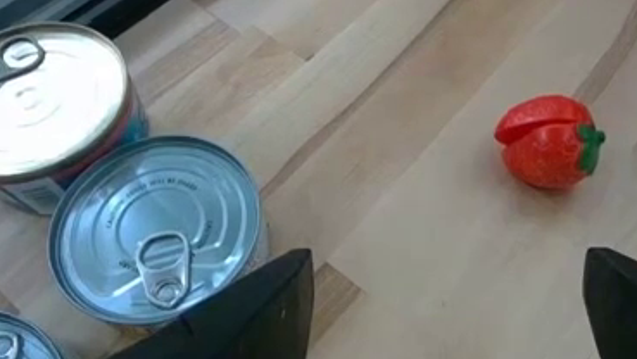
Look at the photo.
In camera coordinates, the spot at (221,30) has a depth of 340mm.
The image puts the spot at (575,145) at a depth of 240mm.
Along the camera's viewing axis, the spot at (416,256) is 261mm out.
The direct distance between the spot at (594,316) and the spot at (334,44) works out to 260mm.
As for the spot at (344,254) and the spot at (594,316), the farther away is the spot at (344,254).
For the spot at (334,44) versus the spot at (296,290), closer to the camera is the spot at (296,290).
